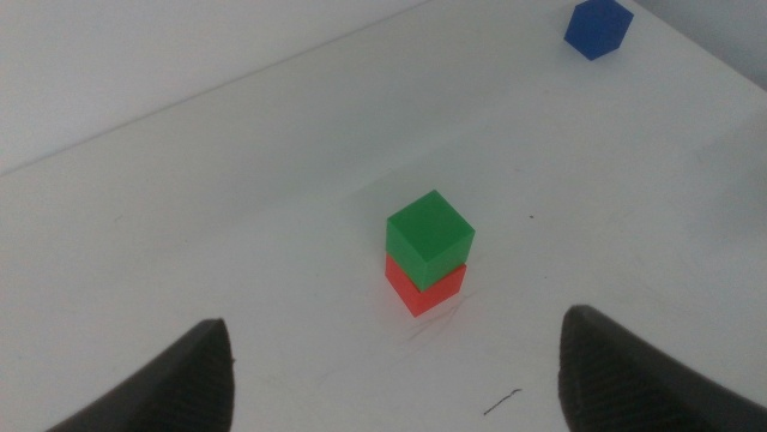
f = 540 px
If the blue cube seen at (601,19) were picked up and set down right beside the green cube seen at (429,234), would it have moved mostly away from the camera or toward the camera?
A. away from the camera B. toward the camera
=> B.
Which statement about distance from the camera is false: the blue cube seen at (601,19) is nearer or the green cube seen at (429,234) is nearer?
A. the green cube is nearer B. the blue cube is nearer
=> B.
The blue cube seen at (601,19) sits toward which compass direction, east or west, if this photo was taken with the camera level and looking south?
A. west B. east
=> A.
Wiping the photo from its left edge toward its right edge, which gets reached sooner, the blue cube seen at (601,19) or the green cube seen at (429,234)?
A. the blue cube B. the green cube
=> B.
